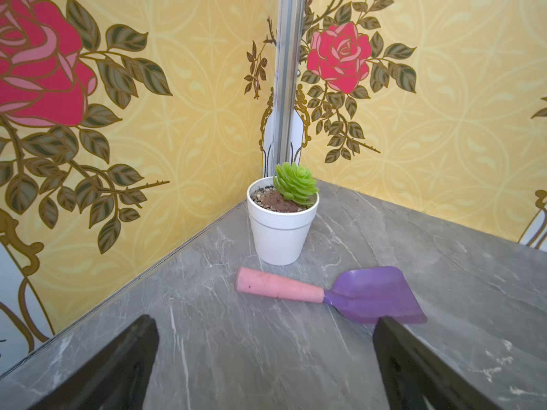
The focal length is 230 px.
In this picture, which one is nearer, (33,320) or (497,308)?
(33,320)

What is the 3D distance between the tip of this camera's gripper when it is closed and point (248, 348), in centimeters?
15.5

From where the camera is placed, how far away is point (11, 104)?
0.174 metres

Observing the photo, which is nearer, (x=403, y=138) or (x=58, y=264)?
(x=58, y=264)

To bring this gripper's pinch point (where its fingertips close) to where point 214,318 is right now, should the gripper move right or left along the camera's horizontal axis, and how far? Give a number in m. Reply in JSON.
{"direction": "left", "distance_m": 0.059}

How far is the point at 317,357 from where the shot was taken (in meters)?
0.226

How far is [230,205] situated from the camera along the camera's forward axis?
489mm

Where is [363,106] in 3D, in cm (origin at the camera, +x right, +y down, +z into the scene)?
(17.8, -18.4, 46.0)

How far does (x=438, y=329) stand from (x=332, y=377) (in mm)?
135

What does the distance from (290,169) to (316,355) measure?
187mm

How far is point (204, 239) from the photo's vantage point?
0.346 m

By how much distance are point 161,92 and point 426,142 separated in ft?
1.479

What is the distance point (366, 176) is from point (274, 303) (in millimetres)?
358

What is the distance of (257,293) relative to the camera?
10.03 inches

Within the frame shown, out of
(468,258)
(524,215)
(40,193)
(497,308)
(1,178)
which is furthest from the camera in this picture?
(524,215)

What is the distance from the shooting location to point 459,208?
44.8 cm

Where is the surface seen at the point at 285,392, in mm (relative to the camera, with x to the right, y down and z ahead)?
(10, 150, 201)

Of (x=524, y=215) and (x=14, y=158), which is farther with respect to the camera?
(x=524, y=215)

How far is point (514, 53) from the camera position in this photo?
1.109ft

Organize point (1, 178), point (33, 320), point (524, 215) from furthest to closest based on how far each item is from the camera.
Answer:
point (524, 215) → point (33, 320) → point (1, 178)

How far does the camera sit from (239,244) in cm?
34.4

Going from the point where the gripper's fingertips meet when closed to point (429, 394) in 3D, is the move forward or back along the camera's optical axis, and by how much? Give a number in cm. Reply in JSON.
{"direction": "back", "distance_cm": 2.7}

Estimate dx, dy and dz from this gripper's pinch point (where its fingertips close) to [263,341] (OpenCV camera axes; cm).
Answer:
(-0.6, 8.0, 13.7)

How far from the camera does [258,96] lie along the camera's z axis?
1.497 ft

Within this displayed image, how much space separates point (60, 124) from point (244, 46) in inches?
11.65

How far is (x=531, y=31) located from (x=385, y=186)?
0.919 feet

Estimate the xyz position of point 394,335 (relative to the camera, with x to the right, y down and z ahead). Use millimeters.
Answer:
(43, 43, 85)
